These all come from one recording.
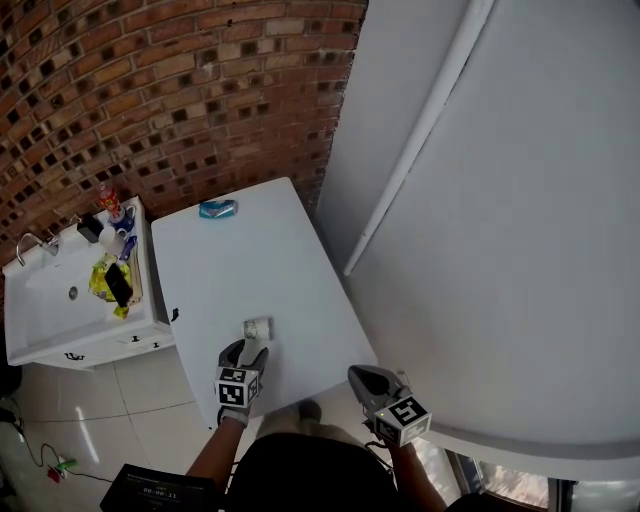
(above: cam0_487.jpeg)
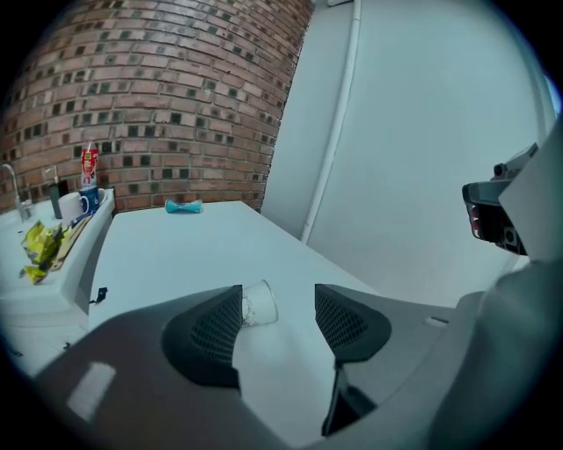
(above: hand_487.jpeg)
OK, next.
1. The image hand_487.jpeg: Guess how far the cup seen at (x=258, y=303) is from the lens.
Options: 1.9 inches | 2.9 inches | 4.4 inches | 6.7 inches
6.7 inches
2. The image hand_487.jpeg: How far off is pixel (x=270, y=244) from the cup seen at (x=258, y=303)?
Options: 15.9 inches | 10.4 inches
10.4 inches
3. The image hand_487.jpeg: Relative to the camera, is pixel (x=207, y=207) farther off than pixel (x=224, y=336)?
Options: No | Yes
Yes
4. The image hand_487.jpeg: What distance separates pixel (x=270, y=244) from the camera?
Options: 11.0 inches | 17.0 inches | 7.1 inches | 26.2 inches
17.0 inches
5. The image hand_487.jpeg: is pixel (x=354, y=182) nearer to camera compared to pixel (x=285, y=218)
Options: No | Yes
Yes
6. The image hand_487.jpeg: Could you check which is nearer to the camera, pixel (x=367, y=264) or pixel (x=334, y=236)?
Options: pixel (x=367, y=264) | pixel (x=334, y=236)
pixel (x=367, y=264)
